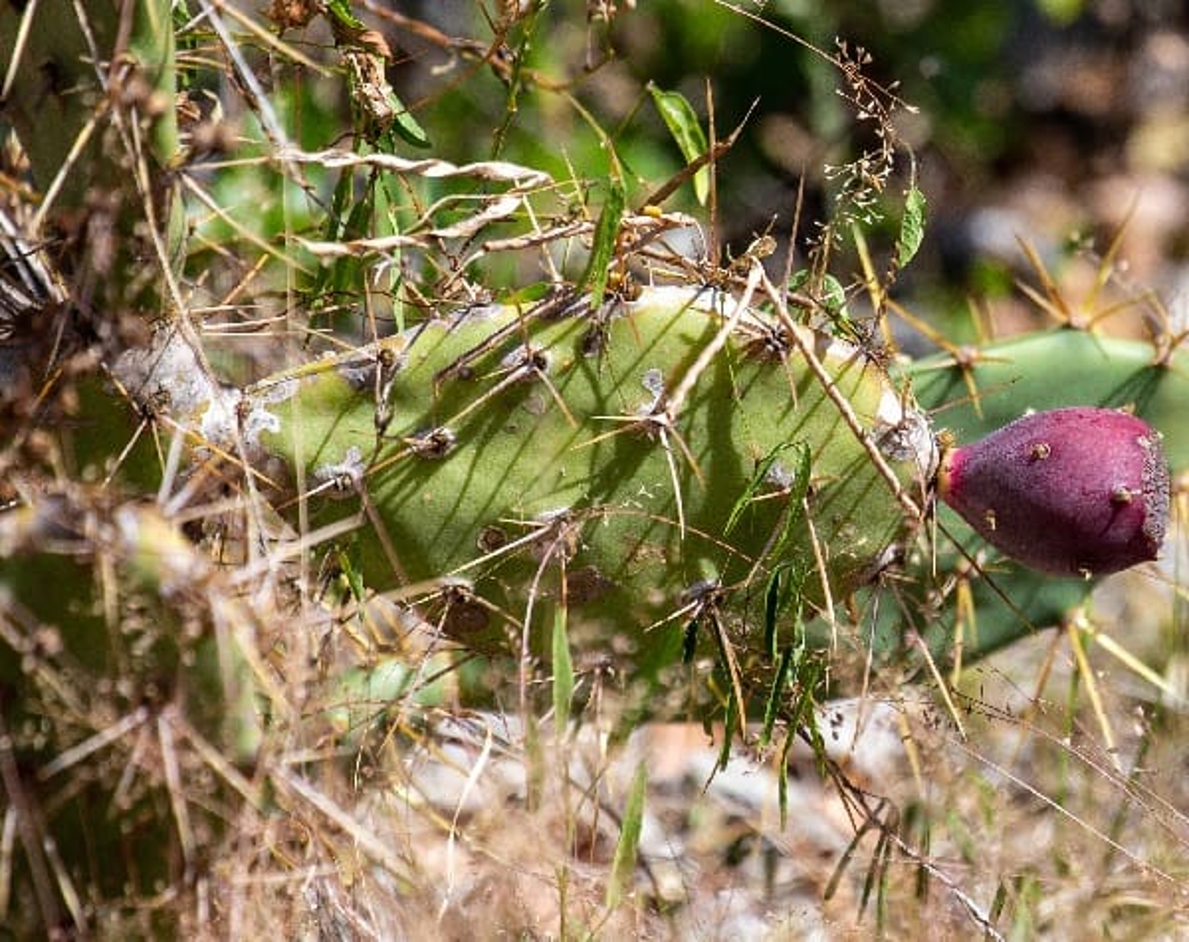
[request] I want to know how far the prickly pear cactus @ [605, 469] is from the green leaf @ [627, 839].
Options: 8.7 cm | 14.3 cm
[reply] 8.7 cm
[request] Guess how far the prickly pear cactus @ [605, 469] is from the lens.
Options: 99.4 cm | 59.9 cm
[reply] 59.9 cm
[request] What's the depth of the green leaf @ [627, 839] in this frame?
Options: 58.4 cm | 89.7 cm
[reply] 58.4 cm
[request] How far does the camera sit from the spot at [476, 411]?
Options: 59.6 cm | 25.6 cm | 39.1 cm
[reply] 59.6 cm
[request] please estimate depth for the spot at [833, 417]
Options: 60.4 cm | 126.9 cm | 266.4 cm
[reply] 60.4 cm
